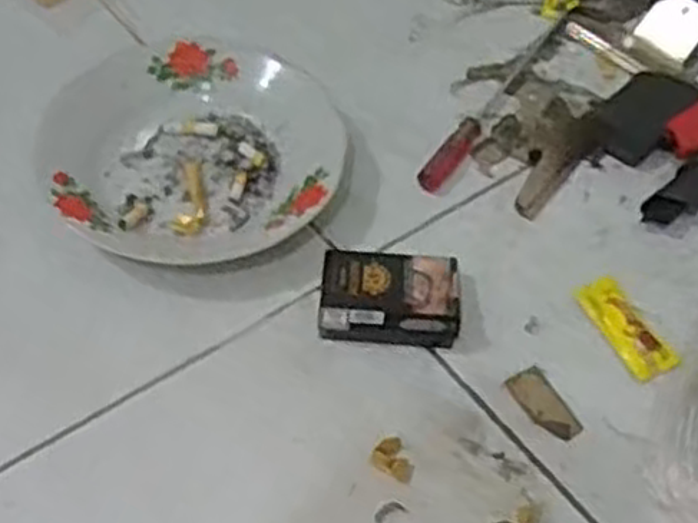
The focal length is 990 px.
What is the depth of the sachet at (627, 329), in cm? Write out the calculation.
Opposite edges: (587, 282), (663, 374)
Real size ~ 7.8 cm
Size in the image = sqrt((663 - 587)**2 + (374 - 282)**2) = 119 px
Depth = focal length * real size / size in the image = 990 * 7.8 / 119 = 64.9 cm
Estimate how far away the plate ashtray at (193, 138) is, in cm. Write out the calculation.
Opposite edges: (35, 148), (350, 148)
Real size ~ 22.5 cm
Size in the image = 350 - 35 = 315 px
Depth = focal length * real size / size in the image = 990 * 22.5 / 315 = 70.7 cm
